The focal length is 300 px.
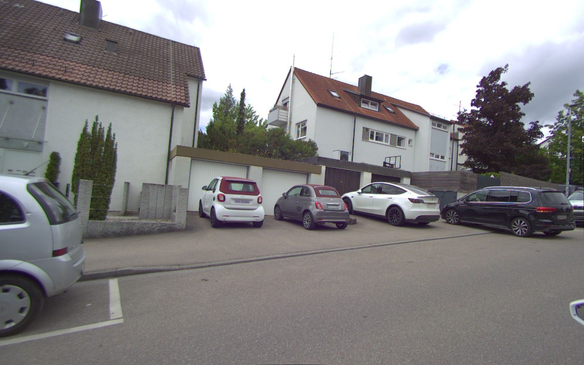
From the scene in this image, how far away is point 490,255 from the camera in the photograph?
22.6ft

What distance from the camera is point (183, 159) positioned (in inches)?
455

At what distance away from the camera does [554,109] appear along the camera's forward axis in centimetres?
2954

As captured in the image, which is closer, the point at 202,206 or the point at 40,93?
the point at 202,206

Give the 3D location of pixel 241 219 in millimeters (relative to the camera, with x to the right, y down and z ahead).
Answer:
(-1646, 1043, 9405)

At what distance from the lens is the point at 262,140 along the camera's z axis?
61.3ft

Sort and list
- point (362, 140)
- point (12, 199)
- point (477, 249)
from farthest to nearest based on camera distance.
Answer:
point (362, 140)
point (477, 249)
point (12, 199)

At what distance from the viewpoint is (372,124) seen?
2437 centimetres

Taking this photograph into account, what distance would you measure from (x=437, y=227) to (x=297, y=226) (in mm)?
5271

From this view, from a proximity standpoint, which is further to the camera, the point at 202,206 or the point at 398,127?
the point at 398,127

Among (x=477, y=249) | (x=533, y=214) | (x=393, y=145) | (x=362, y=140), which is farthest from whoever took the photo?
(x=393, y=145)

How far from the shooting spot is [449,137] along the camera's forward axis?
94.3 feet

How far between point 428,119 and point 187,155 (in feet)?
69.7

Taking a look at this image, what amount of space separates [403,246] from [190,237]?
5.59 metres

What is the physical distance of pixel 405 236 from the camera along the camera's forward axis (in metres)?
9.32

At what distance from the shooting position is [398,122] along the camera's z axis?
82.7 ft

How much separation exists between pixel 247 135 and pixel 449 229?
42.3ft

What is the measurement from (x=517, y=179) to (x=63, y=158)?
975 inches

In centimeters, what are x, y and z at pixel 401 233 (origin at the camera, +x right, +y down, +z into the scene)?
(354, 154, 988)

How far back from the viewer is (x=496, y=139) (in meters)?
28.9

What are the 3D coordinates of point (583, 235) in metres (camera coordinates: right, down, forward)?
(9.52, 1.62, 9.86)

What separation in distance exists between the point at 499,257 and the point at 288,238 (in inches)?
197

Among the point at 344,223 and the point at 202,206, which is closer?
the point at 202,206
